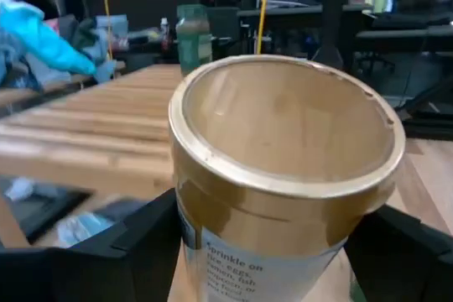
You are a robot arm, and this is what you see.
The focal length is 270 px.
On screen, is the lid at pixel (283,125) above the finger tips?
yes
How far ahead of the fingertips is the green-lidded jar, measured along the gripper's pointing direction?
374 mm
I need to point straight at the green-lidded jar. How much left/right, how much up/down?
71 mm to the left, 100 mm up
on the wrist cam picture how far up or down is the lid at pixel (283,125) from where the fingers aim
30 mm up
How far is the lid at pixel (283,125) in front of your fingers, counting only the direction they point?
6 mm
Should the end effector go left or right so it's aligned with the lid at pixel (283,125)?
right
